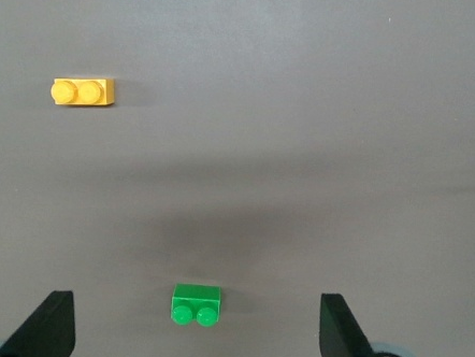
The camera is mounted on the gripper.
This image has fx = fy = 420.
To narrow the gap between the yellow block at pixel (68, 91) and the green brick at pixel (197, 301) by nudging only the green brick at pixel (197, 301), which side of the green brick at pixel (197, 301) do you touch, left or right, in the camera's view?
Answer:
right
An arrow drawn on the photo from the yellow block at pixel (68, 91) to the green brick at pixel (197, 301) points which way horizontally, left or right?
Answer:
right
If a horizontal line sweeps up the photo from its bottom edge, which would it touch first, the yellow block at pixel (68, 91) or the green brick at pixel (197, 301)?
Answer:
the green brick
